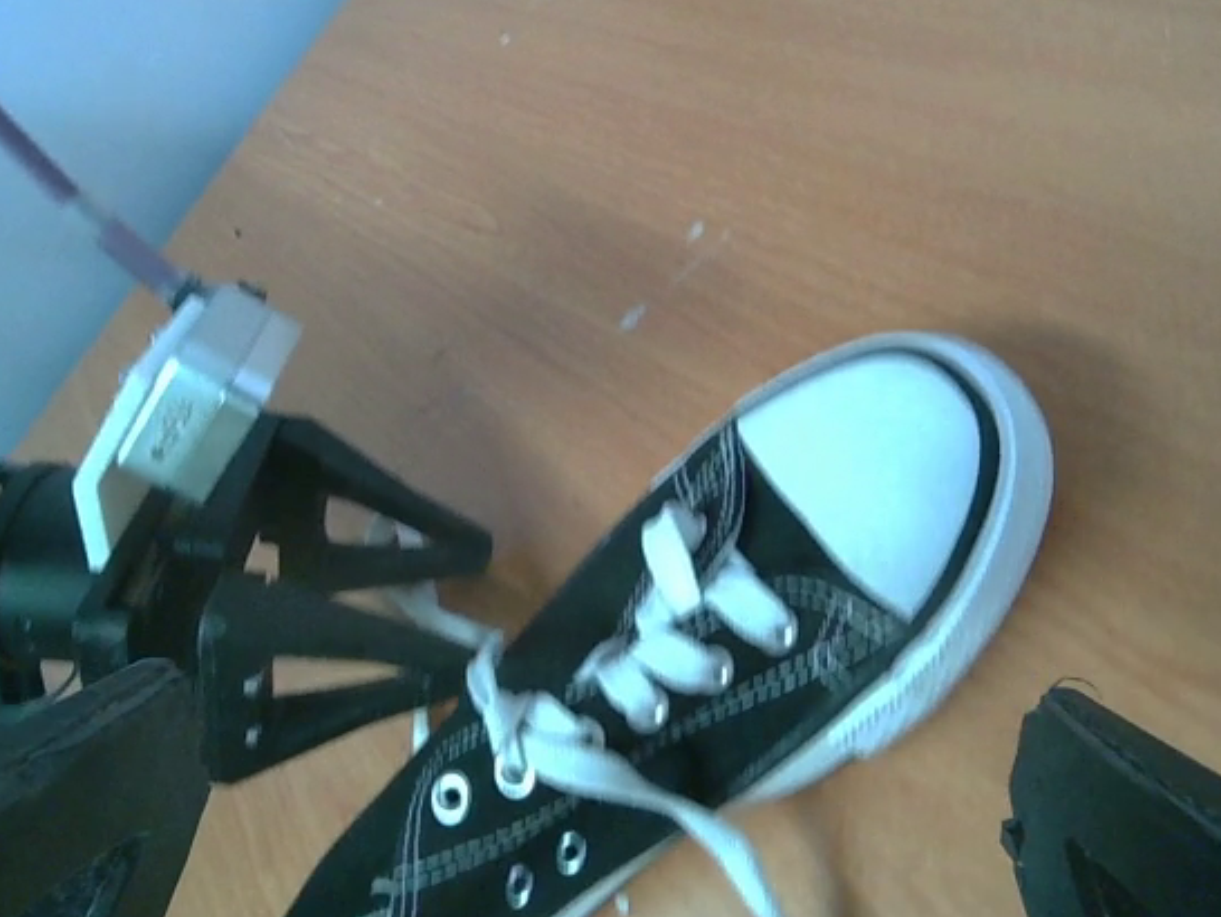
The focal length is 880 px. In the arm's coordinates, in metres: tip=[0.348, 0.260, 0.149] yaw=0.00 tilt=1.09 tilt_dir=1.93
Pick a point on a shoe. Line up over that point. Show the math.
Shoe: at (812, 575)
Spot straight below the gripper: (959, 829)
Gap right in the image: about -0.010 m
Gap up in the image: about 0.047 m
Image right, in the arm's axes = (cos(yaw), sin(yaw)) = (cos(0.00), sin(0.00)) = (1.000, 0.000)
Image up, in the arm's axes = (-sin(yaw), cos(yaw)) = (0.000, 1.000)
Move = gap right * image right + gap up * image up = -0.010 * (1.000, 0.000) + 0.047 * (0.000, 1.000) = (-0.010, 0.047) m
Target = tip + move = (0.348, 0.260) + (-0.010, 0.047) = (0.338, 0.307) m
Length of the move = sqrt((-0.010)^2 + 0.047^2) = 0.048 m
Lined up to begin with (within 0.02 m)? 0.048 >= 0.02, so no
